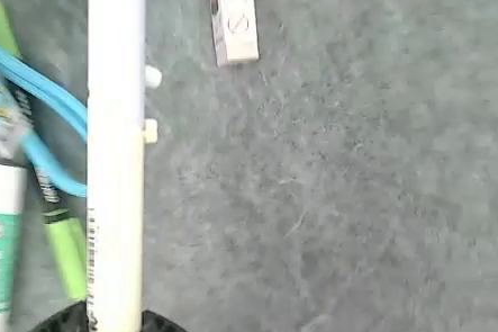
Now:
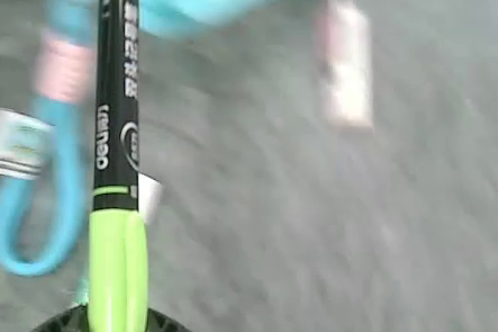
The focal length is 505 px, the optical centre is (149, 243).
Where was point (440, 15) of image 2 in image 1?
out of view
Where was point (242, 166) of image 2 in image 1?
hidden
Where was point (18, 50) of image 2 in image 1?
out of view
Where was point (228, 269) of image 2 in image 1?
hidden
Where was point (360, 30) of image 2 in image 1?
out of view
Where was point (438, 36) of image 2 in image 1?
out of view
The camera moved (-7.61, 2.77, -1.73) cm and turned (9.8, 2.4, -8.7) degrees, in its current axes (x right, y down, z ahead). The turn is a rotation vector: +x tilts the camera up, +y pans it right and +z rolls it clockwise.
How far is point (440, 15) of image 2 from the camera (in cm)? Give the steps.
Same point in image 1: out of view, so can't triangulate
Depth by eye ≈ 30.4 cm
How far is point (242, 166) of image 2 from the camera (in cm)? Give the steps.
Same point in image 1: hidden, so can't triangulate
Depth by eye ≈ 27.4 cm
